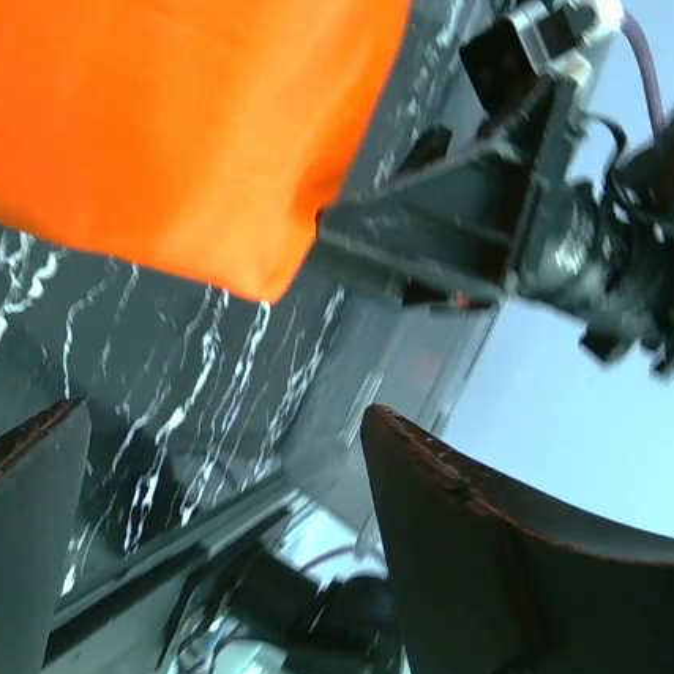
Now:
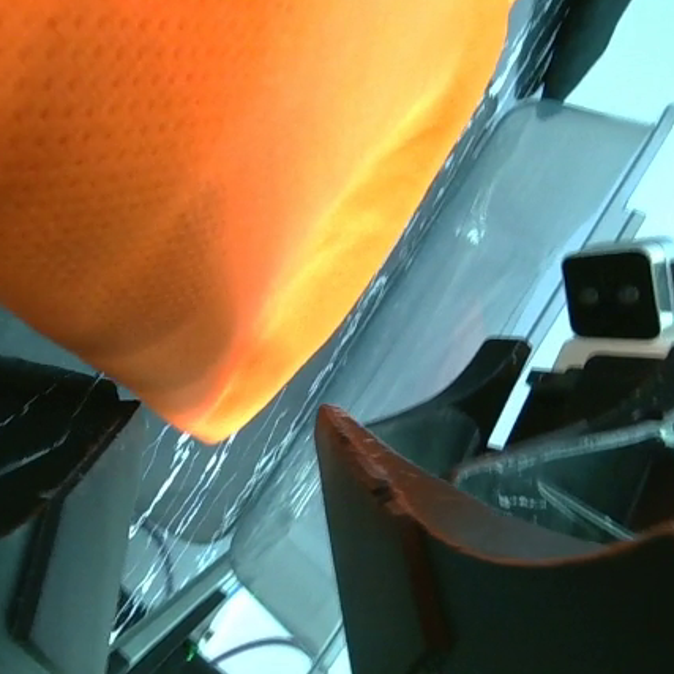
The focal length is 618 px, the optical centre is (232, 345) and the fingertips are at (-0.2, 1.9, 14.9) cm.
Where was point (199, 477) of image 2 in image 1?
[230, 381]
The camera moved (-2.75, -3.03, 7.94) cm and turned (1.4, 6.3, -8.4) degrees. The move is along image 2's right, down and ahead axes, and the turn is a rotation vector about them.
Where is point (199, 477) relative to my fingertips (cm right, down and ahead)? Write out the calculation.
In image 1: (230, 381)
Lens distortion: small
Without the rotation = (230, 381) rotated by (-1.4, -6.3, 8.4) degrees = (156, 391)
Shift in y = 391 - 477 = -86 px
Pixels from centre = 391 - 345 = 46 px
Depth = (focal length · move down - pixels from centre · move ahead) / shift = (618 · (-3.03) - 46 · 7.94) / (-86) = (-1872.54 - 365.24) / (-86) = -2237.78 / (-86) = 26.0 cm
Right of the camera = (x - centre x) · depth / focal length = (199 - 232) · 26.0 / 618 = -1.4 cm
Down from the camera = (y - centre y) · depth / focal length = (477 - 345) · 26.0 / 618 = 5.6 cm
Offset = (right, down, depth) - fingertips = (-1.4, 5.6, 26.0) - (-0.2, 1.9, 14.9) = (-1.2, 3.7, 11.1) cm
Would the fingertips close on that exact spot? no
